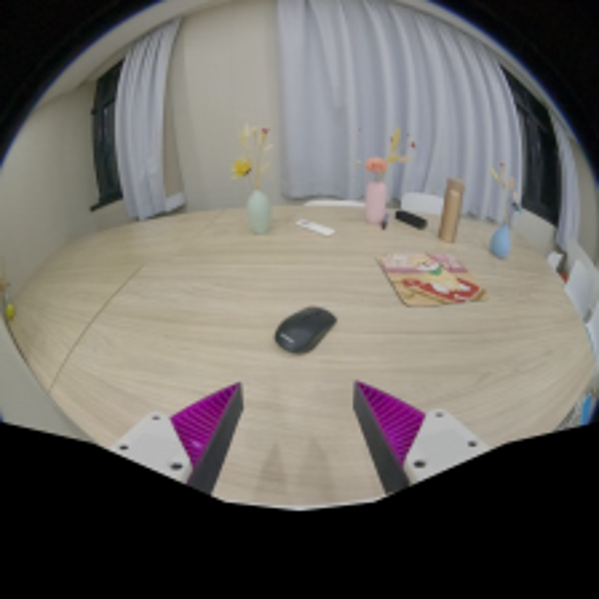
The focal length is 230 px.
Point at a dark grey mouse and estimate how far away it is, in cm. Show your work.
Position in the image: (303, 332)
Edge pixels: (291, 315), (317, 342)
Span in pixels = sqrt((317 - 291)^2 + (342 - 315)^2) = 37 px
Actual span: about 5.7 cm
Distance = focal length * actual span / span in pixels = 230 * 5.7 / 37 = 35.4 cm
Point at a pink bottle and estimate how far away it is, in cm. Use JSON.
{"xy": [375, 191], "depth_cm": 66.3}
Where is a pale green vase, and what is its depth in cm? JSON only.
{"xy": [258, 207], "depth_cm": 62.4}
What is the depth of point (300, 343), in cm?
33.1
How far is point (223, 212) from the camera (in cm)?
92.1
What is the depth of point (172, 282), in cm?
50.8
